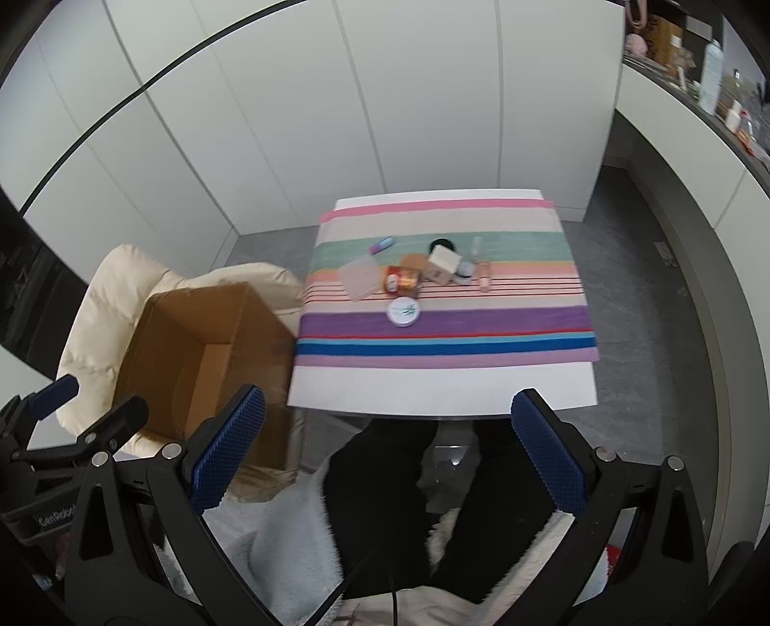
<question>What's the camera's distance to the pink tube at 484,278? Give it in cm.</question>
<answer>Its depth is about 53.6 cm.</answer>
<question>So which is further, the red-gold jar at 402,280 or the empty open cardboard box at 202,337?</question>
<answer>The empty open cardboard box lies farther out.</answer>
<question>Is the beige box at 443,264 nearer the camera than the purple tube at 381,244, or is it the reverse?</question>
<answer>Looks like the beige box.</answer>
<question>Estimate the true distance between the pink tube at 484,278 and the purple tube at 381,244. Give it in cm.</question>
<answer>The distance is about 22.9 cm.</answer>
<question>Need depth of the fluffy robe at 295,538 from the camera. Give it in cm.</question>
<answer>Estimated at 28.4 cm.</answer>
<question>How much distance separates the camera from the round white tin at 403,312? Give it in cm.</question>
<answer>The camera is 53.7 cm from the round white tin at 403,312.</answer>
